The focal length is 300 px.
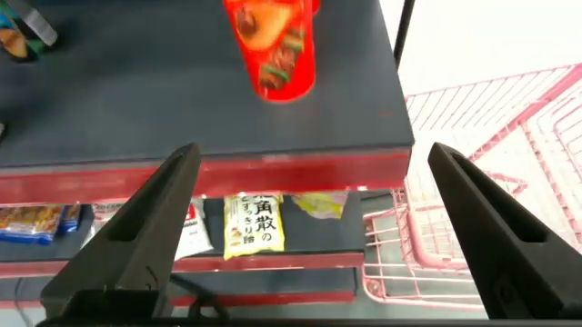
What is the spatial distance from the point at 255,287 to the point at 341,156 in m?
0.844

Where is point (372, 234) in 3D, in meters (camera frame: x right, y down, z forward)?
(0.307, 0.267, 1.100)

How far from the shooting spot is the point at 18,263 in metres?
0.682

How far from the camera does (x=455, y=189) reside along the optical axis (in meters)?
0.102

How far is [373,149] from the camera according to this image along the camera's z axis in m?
0.268

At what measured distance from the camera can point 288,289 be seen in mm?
980

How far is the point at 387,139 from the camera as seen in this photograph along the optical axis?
10.60 inches

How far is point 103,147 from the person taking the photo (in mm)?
299

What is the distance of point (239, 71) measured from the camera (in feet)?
1.089

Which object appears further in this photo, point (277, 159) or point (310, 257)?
point (310, 257)

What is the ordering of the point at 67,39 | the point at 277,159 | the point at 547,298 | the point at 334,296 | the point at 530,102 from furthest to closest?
the point at 334,296
the point at 530,102
the point at 67,39
the point at 277,159
the point at 547,298

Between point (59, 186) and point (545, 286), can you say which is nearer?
point (545, 286)

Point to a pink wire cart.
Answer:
(538, 111)

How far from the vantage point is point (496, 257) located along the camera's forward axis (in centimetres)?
8.1

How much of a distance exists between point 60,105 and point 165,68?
12.6 centimetres

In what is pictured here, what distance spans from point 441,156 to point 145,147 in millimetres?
270

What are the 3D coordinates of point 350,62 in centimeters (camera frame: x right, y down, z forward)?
(6.6, -10.9, 32.1)

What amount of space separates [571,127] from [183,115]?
80.8cm
